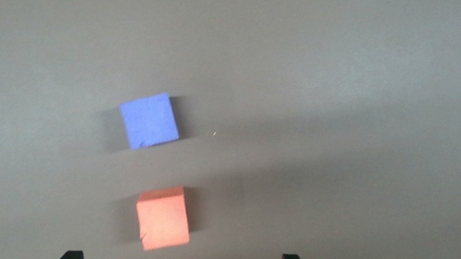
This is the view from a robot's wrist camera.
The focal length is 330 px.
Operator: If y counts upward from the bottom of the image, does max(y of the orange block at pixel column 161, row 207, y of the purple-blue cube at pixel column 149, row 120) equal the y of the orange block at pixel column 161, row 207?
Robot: no
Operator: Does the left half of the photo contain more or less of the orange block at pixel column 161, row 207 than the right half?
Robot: more
